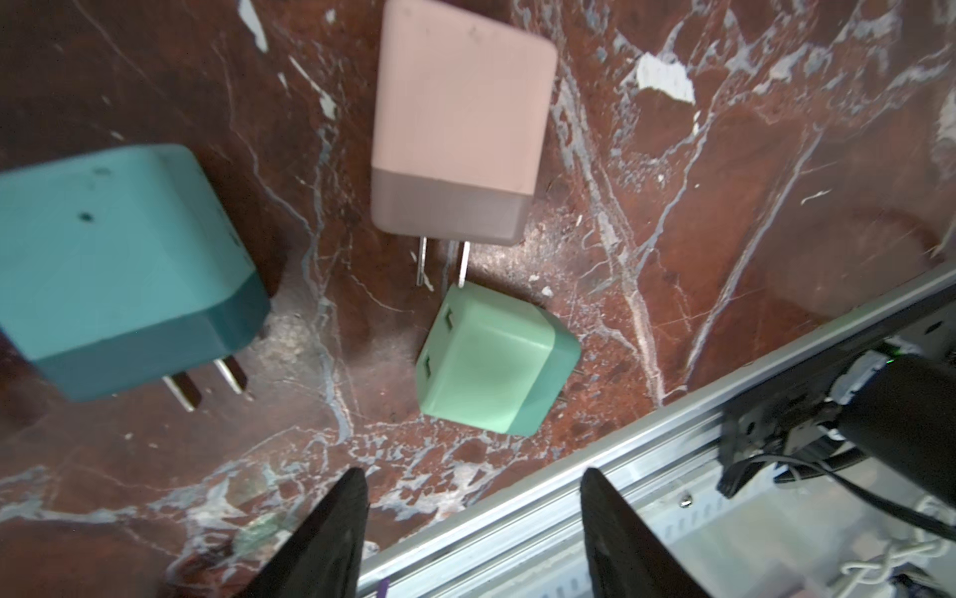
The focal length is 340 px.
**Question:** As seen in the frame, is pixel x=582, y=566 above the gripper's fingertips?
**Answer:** Nope.

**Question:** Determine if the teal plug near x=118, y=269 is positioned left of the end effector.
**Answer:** Yep.

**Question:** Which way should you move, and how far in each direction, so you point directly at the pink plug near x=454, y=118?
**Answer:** Left: 0 centimetres and up: 9 centimetres.

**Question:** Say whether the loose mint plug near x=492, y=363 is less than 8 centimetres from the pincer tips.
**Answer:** Yep.

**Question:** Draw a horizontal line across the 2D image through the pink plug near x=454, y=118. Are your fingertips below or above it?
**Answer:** Below.

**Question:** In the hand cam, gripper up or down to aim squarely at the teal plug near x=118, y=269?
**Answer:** Up.

